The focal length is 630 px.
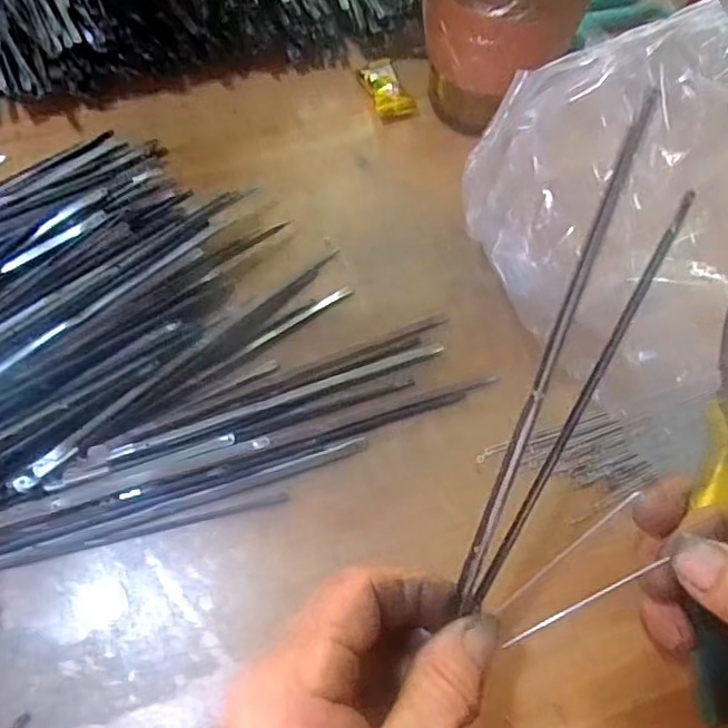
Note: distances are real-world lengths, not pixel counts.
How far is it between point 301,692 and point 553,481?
0.165 m

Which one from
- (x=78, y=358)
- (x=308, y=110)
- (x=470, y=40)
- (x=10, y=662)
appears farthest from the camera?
(x=308, y=110)

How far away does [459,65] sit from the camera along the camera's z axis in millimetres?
332

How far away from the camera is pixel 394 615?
196mm

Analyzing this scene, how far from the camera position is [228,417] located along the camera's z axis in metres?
0.290

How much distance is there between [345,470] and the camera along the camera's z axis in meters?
0.288

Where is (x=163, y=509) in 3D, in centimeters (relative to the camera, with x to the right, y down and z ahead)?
(-8.8, 6.4, 27.4)

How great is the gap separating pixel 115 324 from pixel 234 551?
12.0 centimetres

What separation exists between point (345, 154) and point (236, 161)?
0.065m

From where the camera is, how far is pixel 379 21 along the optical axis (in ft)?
1.280

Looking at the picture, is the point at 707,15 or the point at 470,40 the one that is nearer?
the point at 707,15

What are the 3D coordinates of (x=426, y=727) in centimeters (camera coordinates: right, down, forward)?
(1.7, 9.9, 17.0)

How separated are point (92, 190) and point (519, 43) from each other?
22.6 centimetres

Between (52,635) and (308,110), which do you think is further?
(308,110)

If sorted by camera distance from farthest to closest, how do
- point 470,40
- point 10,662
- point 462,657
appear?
point 470,40 → point 10,662 → point 462,657

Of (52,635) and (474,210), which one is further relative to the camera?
(474,210)

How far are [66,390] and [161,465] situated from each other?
0.055 m

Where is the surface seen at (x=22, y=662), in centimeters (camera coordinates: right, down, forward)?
(-13.6, 11.9, 24.9)

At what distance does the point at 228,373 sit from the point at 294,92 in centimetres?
20.3

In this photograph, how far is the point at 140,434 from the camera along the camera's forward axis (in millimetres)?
282

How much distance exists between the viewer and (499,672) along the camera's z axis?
251 mm

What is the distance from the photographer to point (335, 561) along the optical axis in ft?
0.871

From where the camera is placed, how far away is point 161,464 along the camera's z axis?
27.8 cm
